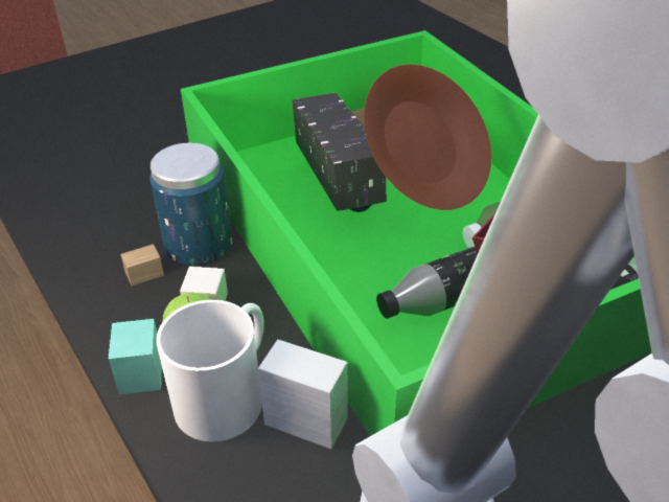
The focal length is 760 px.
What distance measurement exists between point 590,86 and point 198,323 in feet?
1.859

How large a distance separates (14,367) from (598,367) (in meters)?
1.283

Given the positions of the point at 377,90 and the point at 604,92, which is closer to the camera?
the point at 604,92

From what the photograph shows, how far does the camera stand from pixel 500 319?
15.96 inches

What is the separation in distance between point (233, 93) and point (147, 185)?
181 mm

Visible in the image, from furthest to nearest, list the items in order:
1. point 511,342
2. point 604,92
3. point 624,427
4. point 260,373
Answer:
1. point 260,373
2. point 511,342
3. point 624,427
4. point 604,92

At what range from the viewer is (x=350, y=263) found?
3.148 feet

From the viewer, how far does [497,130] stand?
1085 millimetres

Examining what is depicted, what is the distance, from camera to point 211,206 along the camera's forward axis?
0.913m

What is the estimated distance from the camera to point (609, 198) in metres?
0.318

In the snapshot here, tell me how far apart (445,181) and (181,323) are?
0.390 m

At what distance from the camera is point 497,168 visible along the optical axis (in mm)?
1112

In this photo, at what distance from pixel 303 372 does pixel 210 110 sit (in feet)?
1.694

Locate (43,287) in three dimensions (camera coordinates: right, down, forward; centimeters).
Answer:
(-35.8, 4.4, 93.8)

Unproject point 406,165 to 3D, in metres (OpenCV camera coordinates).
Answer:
(0.088, -0.105, 0.939)

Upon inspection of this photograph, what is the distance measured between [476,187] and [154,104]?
0.597 m

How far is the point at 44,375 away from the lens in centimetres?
162.1

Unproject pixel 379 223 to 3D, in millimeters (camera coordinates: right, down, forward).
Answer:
(61, -37, 1020)

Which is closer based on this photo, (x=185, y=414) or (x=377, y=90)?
(x=185, y=414)

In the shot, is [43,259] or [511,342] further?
[43,259]

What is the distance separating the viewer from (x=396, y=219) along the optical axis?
3.366 feet

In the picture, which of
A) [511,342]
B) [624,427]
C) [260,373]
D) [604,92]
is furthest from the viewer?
[260,373]

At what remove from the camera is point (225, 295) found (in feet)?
2.990
